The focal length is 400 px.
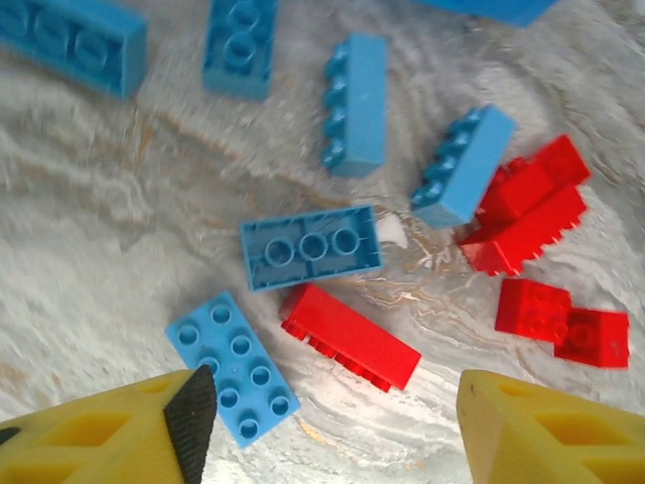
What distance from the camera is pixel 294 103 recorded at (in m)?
0.211

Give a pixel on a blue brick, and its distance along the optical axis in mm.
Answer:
(233, 366), 174 mm

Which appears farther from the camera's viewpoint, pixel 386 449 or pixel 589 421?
pixel 386 449

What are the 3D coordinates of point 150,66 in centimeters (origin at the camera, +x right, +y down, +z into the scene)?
(-8.7, -8.7, 19.3)

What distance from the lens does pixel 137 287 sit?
18.4 centimetres

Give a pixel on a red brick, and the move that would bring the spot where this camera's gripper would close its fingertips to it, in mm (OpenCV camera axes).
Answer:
(352, 336), offset (10, 7, 83)

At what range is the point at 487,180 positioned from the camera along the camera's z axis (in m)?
0.201

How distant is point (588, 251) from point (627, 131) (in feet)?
0.305

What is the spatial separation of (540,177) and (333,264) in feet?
0.398

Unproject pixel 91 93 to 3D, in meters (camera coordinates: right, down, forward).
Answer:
(-0.112, -0.071, 0.185)

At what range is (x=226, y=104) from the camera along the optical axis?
0.201 m

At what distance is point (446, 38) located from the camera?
0.784 feet

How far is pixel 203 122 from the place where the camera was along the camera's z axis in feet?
0.649

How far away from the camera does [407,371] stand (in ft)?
0.595

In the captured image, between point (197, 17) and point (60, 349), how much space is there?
0.173 meters

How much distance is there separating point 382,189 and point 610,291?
17.0 cm

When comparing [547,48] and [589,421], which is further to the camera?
[547,48]

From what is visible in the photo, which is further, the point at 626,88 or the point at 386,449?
the point at 626,88

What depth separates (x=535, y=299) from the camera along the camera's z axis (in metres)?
0.216
